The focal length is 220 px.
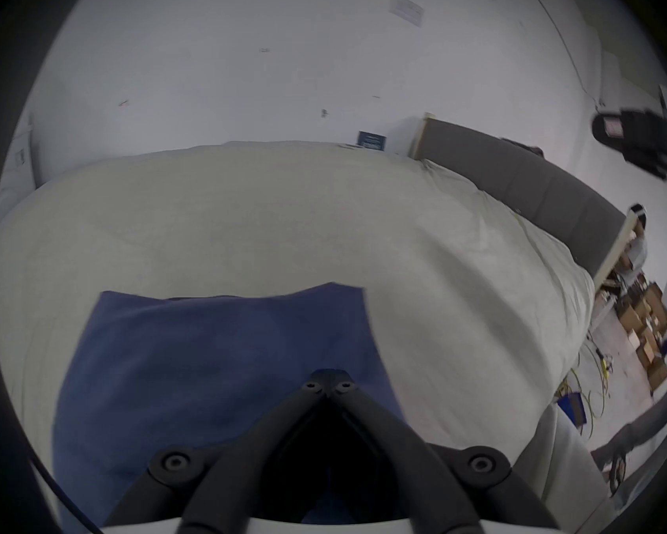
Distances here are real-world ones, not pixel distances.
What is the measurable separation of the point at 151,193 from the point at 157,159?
1.295 ft

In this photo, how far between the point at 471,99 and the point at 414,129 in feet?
2.042

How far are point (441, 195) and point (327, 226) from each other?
49.3cm

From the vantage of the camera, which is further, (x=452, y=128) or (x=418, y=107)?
(x=418, y=107)

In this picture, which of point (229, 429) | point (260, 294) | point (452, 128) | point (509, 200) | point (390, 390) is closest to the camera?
point (229, 429)

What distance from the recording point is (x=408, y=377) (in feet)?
0.558

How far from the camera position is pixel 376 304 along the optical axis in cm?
22.8

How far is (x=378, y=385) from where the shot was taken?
0.151m

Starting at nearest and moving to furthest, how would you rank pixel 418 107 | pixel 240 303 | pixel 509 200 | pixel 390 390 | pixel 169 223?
pixel 390 390 → pixel 240 303 → pixel 169 223 → pixel 509 200 → pixel 418 107

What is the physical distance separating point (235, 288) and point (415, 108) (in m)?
1.444

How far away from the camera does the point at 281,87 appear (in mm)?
800

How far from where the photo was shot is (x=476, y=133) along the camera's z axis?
79.2cm

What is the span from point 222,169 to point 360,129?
0.901 metres

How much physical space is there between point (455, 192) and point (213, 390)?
86.9 cm

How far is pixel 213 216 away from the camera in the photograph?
291 mm

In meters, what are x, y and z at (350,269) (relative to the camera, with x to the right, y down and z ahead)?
(0.020, 0.002, 0.262)

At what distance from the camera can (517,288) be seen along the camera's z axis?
0.324 metres

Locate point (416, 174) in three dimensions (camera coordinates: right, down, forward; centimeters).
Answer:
(32.1, -35.7, 78.3)

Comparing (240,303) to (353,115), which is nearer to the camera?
(240,303)

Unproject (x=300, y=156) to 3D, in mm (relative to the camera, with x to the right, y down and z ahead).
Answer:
(-106, -359, 667)

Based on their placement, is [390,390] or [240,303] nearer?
[390,390]

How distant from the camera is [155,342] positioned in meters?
0.124

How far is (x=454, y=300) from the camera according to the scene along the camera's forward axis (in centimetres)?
26.1
